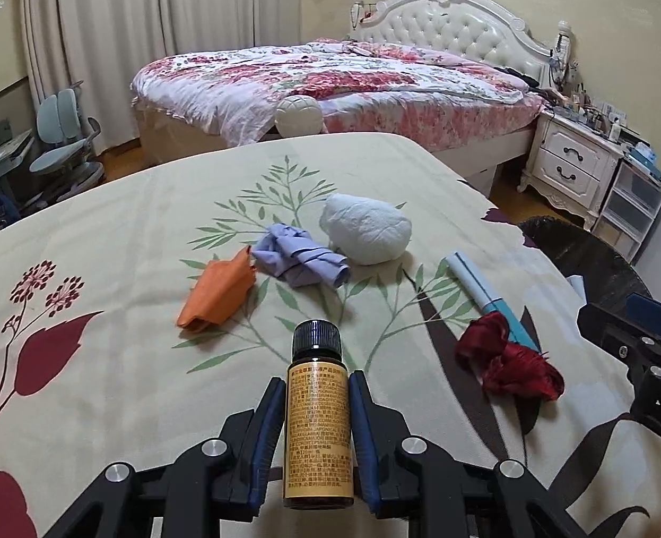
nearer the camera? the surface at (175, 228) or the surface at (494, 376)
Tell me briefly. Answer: Looks like the surface at (494, 376).
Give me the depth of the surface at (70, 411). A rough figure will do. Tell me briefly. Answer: Depth: 12 centimetres.
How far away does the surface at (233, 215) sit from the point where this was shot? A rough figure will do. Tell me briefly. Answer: The depth is 26 centimetres.
